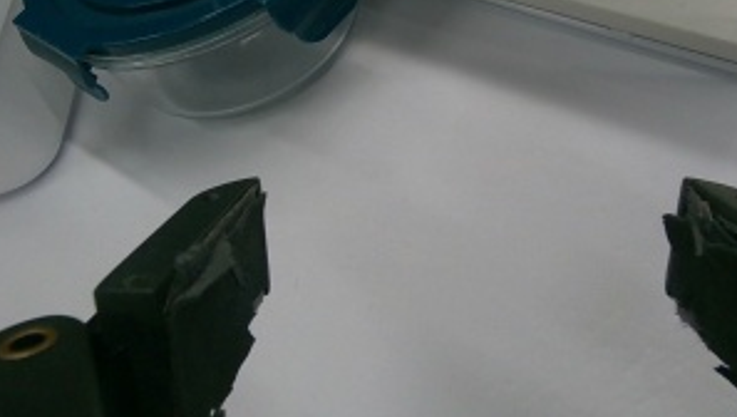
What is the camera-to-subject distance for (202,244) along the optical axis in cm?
7.8

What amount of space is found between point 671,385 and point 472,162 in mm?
106

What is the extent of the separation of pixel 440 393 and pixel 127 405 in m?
0.12

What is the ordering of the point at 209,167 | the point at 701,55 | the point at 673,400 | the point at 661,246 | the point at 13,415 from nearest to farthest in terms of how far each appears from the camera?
the point at 13,415 < the point at 673,400 < the point at 661,246 < the point at 701,55 < the point at 209,167

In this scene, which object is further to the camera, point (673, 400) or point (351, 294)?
point (351, 294)

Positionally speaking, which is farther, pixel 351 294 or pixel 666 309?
pixel 351 294

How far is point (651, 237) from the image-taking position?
18.2 cm

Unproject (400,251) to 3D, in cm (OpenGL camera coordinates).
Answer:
(1.3, -1.6, -20.6)

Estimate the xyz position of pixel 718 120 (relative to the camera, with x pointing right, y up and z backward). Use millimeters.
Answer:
(136, 34, -195)

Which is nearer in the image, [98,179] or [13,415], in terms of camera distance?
[13,415]

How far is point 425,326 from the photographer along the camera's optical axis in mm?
190

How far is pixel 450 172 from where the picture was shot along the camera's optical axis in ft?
0.71

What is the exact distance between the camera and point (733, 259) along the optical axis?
0.242 ft

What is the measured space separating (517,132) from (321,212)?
87 millimetres

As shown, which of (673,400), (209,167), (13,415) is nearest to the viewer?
(13,415)

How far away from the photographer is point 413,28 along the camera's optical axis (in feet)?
0.87

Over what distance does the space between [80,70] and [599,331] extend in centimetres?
20.9

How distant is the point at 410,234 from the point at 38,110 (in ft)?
0.61

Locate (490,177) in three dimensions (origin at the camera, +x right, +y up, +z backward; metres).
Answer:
(0.049, 0.012, -0.211)

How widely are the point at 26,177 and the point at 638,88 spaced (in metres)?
0.28

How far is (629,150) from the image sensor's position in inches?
7.87

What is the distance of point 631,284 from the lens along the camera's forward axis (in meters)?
0.18

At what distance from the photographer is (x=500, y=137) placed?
8.63 inches
